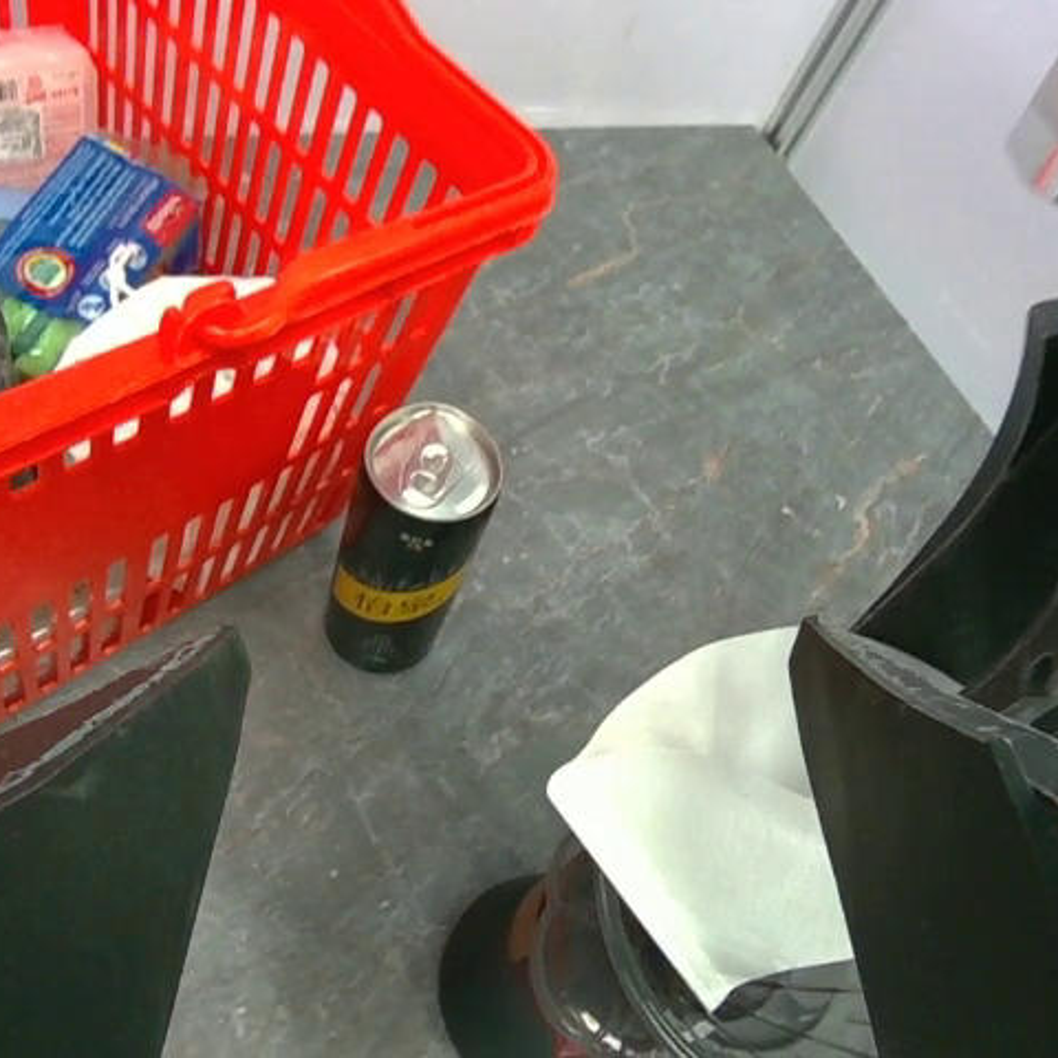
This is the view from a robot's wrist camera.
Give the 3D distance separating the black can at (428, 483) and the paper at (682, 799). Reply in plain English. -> From the black can at (428, 483) to the paper at (682, 799) it is 17.8 cm.
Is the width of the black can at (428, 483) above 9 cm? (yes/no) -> No.
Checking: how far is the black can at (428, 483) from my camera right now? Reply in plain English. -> Relative to the camera, the black can at (428, 483) sits at a depth of 36.0 cm.
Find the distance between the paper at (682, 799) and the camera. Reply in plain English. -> Measured from the camera, the paper at (682, 799) is 21.9 cm away.
